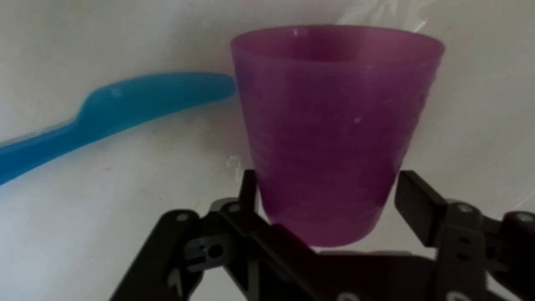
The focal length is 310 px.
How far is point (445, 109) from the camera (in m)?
0.174
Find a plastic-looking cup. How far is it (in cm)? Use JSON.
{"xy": [335, 80], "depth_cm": 8.8}
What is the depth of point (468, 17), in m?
0.156
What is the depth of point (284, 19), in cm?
14.8
